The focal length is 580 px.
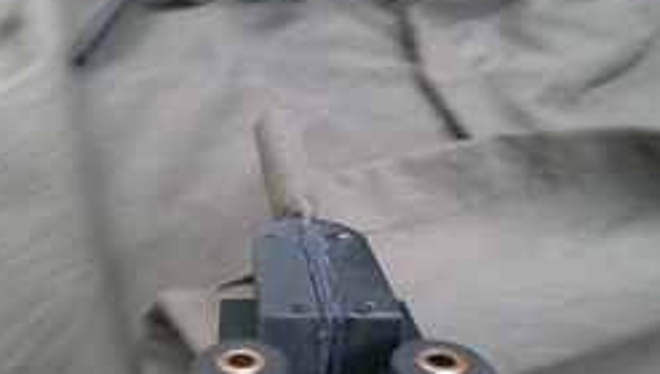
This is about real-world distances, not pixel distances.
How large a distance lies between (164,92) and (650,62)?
0.217m

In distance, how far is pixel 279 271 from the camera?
8.9cm

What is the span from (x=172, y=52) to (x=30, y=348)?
13.6cm

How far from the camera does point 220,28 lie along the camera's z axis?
10.06 inches

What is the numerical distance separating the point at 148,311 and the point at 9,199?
6.1cm

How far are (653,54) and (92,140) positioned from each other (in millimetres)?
250

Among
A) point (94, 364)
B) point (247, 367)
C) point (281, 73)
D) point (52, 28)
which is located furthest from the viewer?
point (281, 73)

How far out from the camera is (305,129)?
9.01 inches

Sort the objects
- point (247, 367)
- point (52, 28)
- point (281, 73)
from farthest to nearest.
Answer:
point (281, 73)
point (52, 28)
point (247, 367)

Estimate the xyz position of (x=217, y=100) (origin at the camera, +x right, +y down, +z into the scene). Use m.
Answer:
(-0.044, -0.034, 0.227)

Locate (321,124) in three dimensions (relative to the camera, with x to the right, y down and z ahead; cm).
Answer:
(-0.4, -2.4, 23.3)

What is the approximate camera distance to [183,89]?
227 millimetres

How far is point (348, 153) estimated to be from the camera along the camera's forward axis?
0.745ft

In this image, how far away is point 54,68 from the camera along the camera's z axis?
199 mm

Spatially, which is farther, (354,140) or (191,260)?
(354,140)

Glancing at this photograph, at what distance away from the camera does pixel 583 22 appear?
29.3 centimetres

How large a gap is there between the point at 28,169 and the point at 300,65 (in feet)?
0.393

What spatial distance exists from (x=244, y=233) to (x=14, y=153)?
0.083 metres

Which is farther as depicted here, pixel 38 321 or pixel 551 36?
pixel 551 36

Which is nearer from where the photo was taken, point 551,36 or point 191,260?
point 191,260

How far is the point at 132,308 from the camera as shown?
0.550 feet

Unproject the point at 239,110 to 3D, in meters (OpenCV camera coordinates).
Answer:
(-0.036, -0.029, 0.226)

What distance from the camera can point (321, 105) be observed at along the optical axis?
238 millimetres
